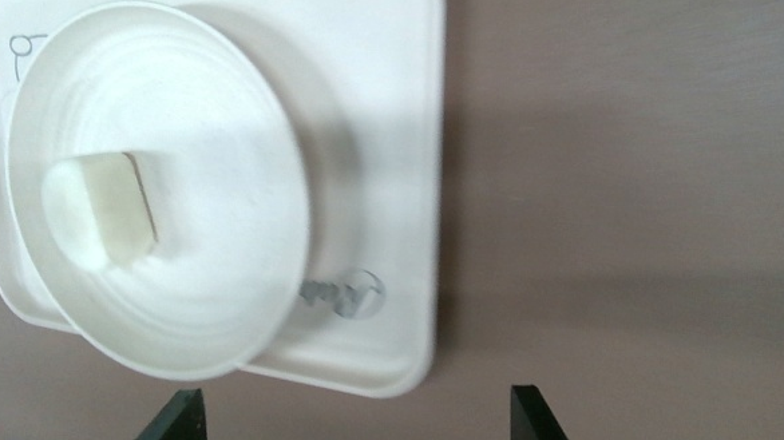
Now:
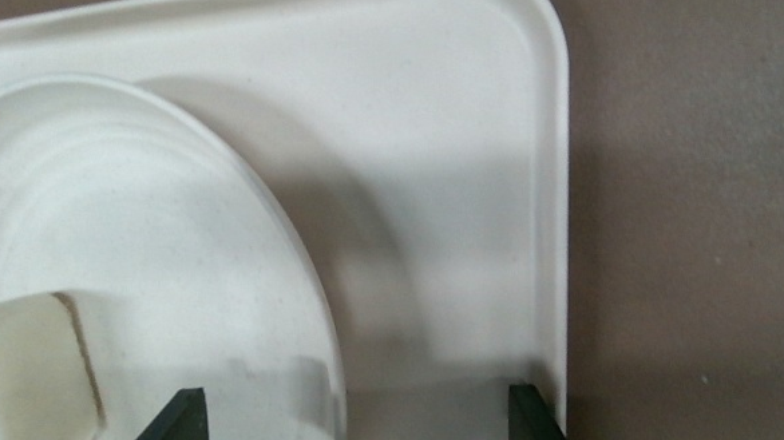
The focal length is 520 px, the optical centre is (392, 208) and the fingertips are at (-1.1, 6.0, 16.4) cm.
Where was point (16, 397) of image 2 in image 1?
[106, 210]
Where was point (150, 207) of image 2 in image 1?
[187, 94]
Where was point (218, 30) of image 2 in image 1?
out of view
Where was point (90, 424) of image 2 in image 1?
[148, 236]
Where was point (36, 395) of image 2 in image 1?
[117, 211]
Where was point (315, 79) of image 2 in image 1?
[296, 11]
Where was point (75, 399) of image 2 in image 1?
[139, 218]
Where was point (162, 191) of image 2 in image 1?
[195, 82]
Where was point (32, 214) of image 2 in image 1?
[103, 98]
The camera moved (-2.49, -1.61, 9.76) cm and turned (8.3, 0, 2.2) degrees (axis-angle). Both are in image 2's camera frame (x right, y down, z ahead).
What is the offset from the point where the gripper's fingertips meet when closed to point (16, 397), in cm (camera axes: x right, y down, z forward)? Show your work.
In image 1: (106, 210)
Lens distortion: small
Corrected for the turn = (106, 210) rotated by (-8.3, 0, -2.2) degrees = (104, 297)
Shift in y = 297 - 397 = -100 px
Pixels from centre = 297 - 208 = 89 px
Depth = (focal length * move down - pixels from centre * move ahead) / shift = (520 * (-1.61) - 89 * 9.76) / (-100) = (-837.2 - 868.64) / (-100) = -1705.84 / (-100) = 17.1 cm
Right of the camera: about -12.5 cm
Down from the camera: about 6.3 cm
Offset = (right, down, depth) - fingertips = (-12.5, 6.3, 17.1) - (-1.1, 6.0, 16.4) = (-11.4, 0.3, 0.7) cm
Between the fingers? no
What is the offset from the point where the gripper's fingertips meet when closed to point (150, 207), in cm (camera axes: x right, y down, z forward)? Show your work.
In image 1: (187, 94)
Lens distortion: small
Corrected for the turn = (187, 94) rotated by (-8.3, 0, -2.2) degrees = (188, 179)
Shift in x = 188 - 150 = 38 px
Pixels from centre = 188 - 392 = -204 px
Depth = (focal length * move right - pixels from centre * move ahead) / shift = (520 * (-2.49) - (-204) * 9.76) / 38 = (-1294.8 - (-1991.04)) / 38 = 696.24 / 38 = 18.3 cm
Right of the camera = (x - centre x) * depth / focal length = (150 - 392) * 18.3 / 520 = -8.5 cm
Down from the camera = (y - centre y) * depth / focal length = (207 - 208) * 18.3 / 520 = 0.0 cm
Offset = (right, down, depth) - fingertips = (-8.5, 0.0, 18.3) - (-1.1, 6.0, 16.4) = (-7.4, -6.0, 1.9) cm
Between the fingers? no
